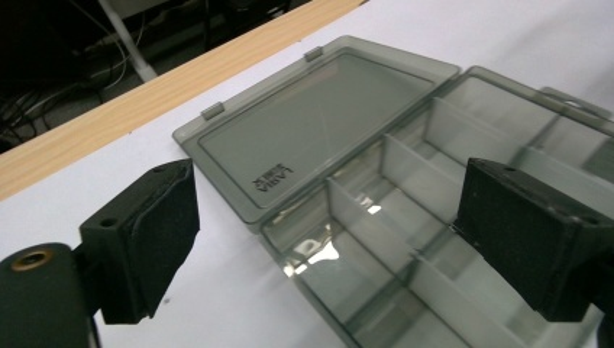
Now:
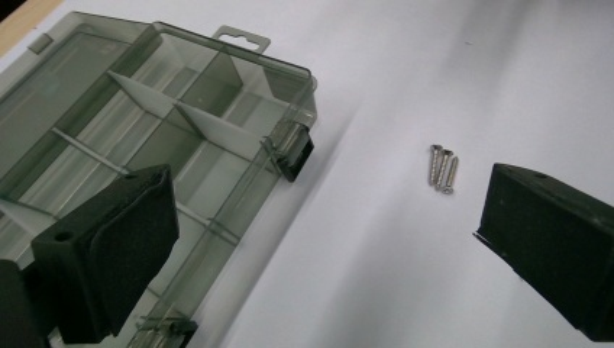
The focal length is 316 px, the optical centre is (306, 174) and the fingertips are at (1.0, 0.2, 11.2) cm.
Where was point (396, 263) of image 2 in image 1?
out of view
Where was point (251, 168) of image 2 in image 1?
out of view
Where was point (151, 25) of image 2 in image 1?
[463, 68]
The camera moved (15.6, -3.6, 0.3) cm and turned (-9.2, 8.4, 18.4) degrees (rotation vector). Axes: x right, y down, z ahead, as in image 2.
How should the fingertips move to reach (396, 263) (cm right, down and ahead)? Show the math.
In image 1: out of view, so can't triangulate
Depth by eye ≈ 16.6 cm
Right of the camera = (x − centre x) × depth ÷ focal length = (396 − 306) × 16.6 ÷ 316 = 4.7 cm
Down from the camera = (y − centre y) × depth ÷ focal length = (263 − 174) × 16.6 ÷ 316 = 4.7 cm
From the fingertips = (right, down, depth) − fingertips = (4.7, 4.7, 16.6) − (1.0, 0.2, 11.2) = (3.7, 4.5, 5.4) cm
Would closing now pinch that exact spot? no
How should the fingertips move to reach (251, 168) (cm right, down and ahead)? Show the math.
In image 1: out of view, so can't triangulate
Depth by eye ≈ 15.6 cm
Right of the camera = (x − centre x) × depth ÷ focal length = (251 − 306) × 15.6 ÷ 316 = -2.7 cm
Down from the camera = (y − centre y) × depth ÷ focal length = (168 − 174) × 15.6 ÷ 316 = -0.3 cm
From the fingertips = (right, down, depth) − fingertips = (-2.7, -0.3, 15.6) − (1.0, 0.2, 11.2) = (-3.7, -0.5, 4.4) cm
Would closing now pinch that exact spot? no
